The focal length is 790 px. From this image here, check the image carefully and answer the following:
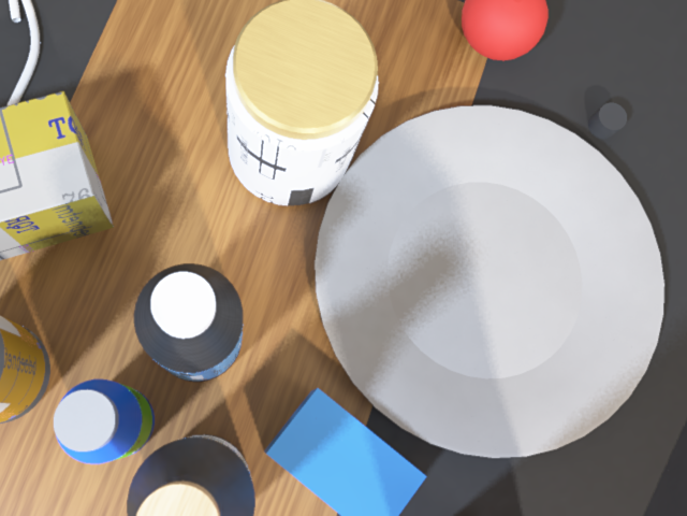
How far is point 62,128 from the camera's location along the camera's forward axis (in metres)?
0.457

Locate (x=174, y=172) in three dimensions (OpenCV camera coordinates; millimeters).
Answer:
(-117, -59, 540)

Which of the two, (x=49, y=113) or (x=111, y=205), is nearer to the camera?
(x=49, y=113)

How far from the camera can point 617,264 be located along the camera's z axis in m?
0.557

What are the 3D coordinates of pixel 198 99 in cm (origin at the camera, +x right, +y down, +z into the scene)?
(-10.3, -11.2, 55.4)

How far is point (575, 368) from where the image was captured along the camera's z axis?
21.25 inches

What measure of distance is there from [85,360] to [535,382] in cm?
29.9

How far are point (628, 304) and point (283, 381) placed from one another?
0.242 metres

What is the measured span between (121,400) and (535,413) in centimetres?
27.0

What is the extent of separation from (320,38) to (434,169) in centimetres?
16.1

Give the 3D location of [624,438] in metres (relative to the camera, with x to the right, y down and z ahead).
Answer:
(0.191, 0.122, 0.544)

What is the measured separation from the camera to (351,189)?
536 mm

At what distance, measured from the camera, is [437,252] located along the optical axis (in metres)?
0.549

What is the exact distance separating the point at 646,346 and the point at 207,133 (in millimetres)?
334

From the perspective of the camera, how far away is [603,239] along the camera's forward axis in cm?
56.1

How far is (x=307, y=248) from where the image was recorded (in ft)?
1.777

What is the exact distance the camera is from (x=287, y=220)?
1.784 feet

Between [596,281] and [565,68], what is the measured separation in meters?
0.163

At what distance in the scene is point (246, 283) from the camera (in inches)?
20.91
